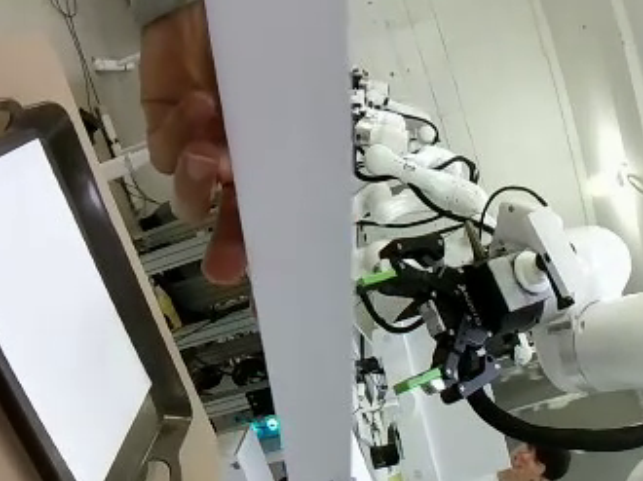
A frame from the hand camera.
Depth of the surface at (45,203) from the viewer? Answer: ~0.65 metres
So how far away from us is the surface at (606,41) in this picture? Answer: ~4.12 metres
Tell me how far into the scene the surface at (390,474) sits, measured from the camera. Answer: ~2.53 metres
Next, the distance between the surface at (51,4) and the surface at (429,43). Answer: ~2.83 metres
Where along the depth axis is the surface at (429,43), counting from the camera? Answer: ~4.83 metres
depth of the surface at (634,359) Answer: ~0.64 metres
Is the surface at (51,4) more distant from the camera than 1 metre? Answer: yep
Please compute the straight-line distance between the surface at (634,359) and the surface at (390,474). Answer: ~2.04 metres
